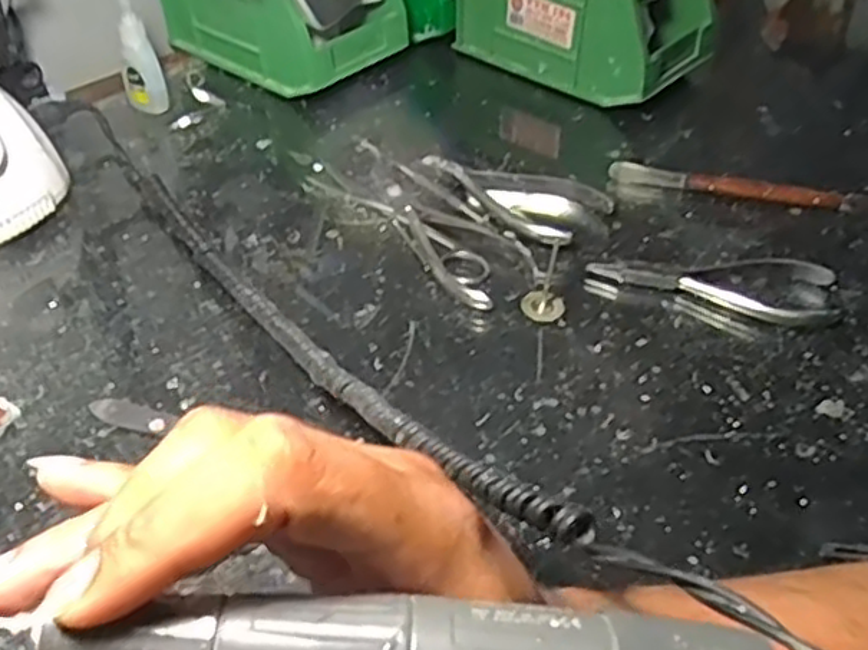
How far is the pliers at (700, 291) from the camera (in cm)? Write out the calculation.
Edges: (585, 272), (834, 273)
Actual span across the view ≈ 13.2 cm
Span in the image = √((834 − 585)² + (273 − 272)²) = 249 px
Focal length ≈ 850 px
Distance from the camera = focal length × actual span ÷ span in the image = 850 × 13.2 ÷ 249 = 45.1 cm
